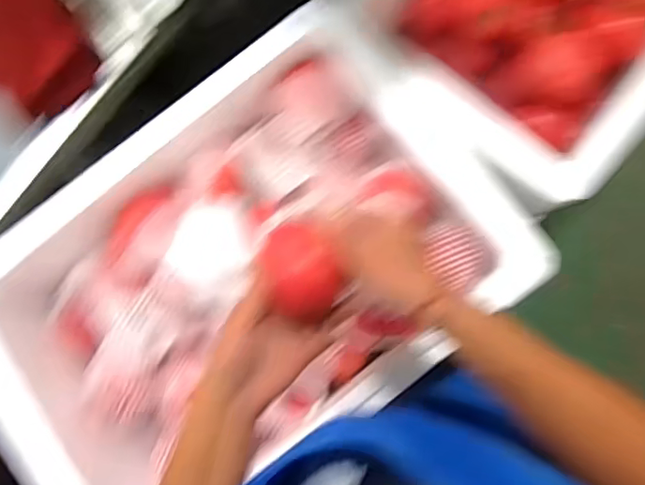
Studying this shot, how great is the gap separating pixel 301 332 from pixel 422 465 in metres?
0.176

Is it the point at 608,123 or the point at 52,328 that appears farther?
the point at 52,328

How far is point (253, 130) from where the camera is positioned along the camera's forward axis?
1.890 feet

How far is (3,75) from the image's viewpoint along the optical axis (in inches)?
22.56

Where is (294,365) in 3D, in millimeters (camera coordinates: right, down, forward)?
(-21, 95, 429)

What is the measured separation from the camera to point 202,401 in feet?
1.311

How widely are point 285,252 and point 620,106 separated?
1.405ft

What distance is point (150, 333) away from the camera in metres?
0.600

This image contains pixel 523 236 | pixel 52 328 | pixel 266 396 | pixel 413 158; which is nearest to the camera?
pixel 266 396

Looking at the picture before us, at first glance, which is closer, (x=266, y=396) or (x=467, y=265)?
(x=266, y=396)

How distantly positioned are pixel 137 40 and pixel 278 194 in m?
0.218

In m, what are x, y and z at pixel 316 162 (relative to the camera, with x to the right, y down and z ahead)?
(-0.006, -0.089, 0.600)

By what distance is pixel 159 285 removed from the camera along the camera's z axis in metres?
0.591

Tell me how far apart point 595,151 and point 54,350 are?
635mm

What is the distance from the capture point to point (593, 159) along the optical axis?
57.4cm

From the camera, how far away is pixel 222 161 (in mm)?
586

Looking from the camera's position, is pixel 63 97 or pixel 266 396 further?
pixel 63 97

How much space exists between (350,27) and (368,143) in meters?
0.126

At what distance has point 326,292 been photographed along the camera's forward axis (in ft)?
1.333

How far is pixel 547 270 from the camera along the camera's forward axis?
0.496 m

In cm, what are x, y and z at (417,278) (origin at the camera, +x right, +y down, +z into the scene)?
(6.6, 2.4, 37.7)

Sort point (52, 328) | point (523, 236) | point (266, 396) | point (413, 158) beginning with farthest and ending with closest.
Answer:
point (52, 328)
point (413, 158)
point (523, 236)
point (266, 396)
